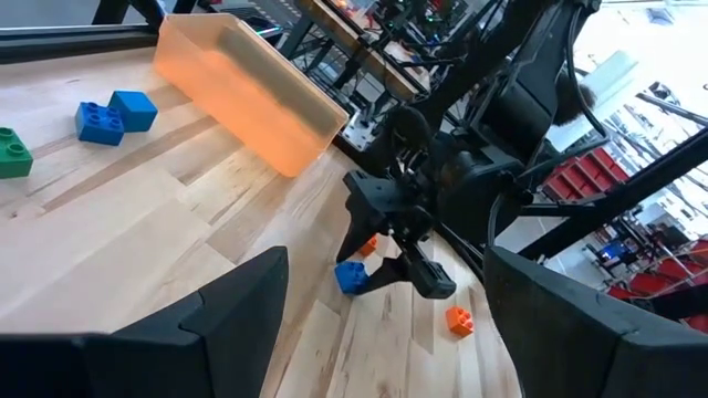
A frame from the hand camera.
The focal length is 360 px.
[request] In the photo, compared with the green brick at (x=16, y=156), is the blue cube at (x=350, y=272) down or up?
[reply] Down
[request] Seen from the camera, does the blue cube at (x=350, y=272) have to move closer or farther to get over to the green brick at (x=16, y=156)?
[reply] Closer
[request] The blue cube at (x=350, y=272) doesn't move. Which direction in the frame, up or down, does the small blue block at (x=136, y=108) have to travel to reach it?
[reply] Down
[request] Which way must the small blue block at (x=136, y=108) move to reach the blue cube at (x=350, y=272), left or right?
[reply] Right
